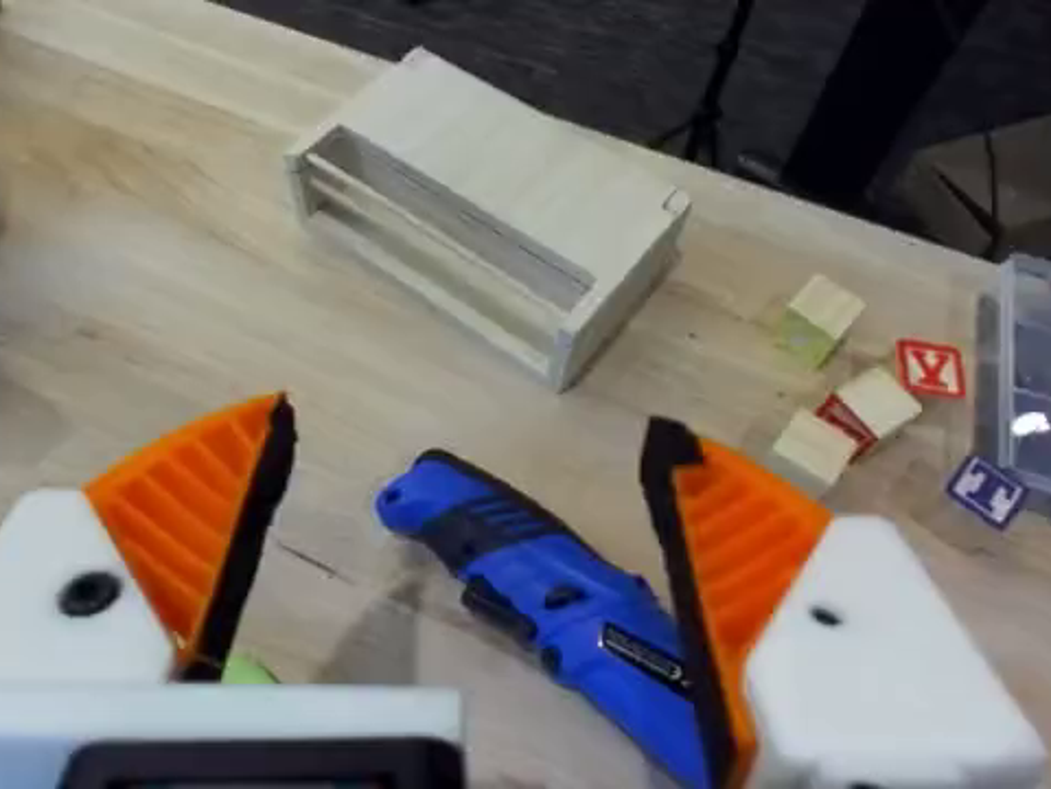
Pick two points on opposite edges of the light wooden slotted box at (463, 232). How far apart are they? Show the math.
Real span: about 11.7 cm
Endpoints: (421, 296), (541, 115)
Span in the image = sqrt((541 - 421)^2 + (296 - 115)^2) = 217 px
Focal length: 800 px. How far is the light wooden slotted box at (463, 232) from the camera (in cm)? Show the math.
Distance = focal length * real span / span in the image = 800 * 11.7 / 217 = 43.1 cm
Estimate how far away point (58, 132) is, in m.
0.498
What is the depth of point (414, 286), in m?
0.429
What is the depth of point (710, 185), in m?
0.483
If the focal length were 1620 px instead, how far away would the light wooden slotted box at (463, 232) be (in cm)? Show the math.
Distance = focal length * real span / span in the image = 1620 * 11.7 / 217 = 87.3 cm
